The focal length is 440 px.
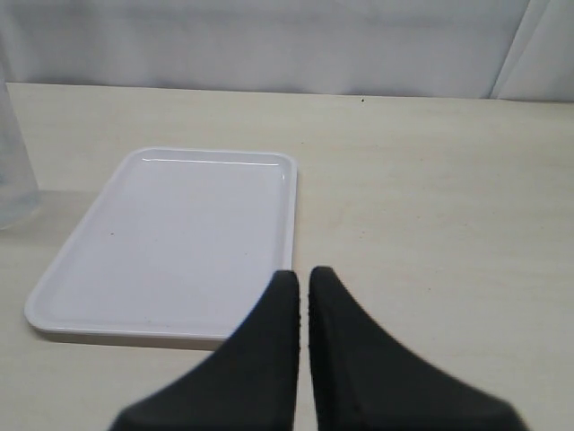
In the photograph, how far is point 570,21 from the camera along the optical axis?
2.082 feet

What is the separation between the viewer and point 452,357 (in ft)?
1.07

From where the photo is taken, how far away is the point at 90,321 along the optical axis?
338mm

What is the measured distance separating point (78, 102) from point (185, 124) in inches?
7.10

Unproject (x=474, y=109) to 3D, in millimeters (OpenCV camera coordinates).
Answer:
(294, -135, 694)

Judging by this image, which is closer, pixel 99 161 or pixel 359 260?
pixel 359 260

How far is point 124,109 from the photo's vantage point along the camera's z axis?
0.66m

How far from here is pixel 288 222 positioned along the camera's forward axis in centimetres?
43.4

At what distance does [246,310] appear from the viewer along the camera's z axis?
0.35 metres

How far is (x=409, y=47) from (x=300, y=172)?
0.30m

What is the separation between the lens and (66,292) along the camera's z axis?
1.184ft

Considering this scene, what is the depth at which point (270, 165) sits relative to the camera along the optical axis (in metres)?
0.53

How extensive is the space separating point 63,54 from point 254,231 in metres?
0.50

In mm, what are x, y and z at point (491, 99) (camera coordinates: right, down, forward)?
(334, -158, 726)

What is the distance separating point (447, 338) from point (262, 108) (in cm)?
44.2

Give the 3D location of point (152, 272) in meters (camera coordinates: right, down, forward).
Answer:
(-0.116, 0.066, 0.382)

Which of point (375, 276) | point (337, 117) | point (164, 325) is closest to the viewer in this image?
point (164, 325)

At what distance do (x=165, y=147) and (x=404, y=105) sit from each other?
0.38 meters

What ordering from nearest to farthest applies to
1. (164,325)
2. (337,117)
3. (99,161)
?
(164,325) → (99,161) → (337,117)

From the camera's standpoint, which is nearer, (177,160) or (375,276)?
(375,276)

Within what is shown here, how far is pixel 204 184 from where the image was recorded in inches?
19.45

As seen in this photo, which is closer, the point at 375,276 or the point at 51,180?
the point at 375,276
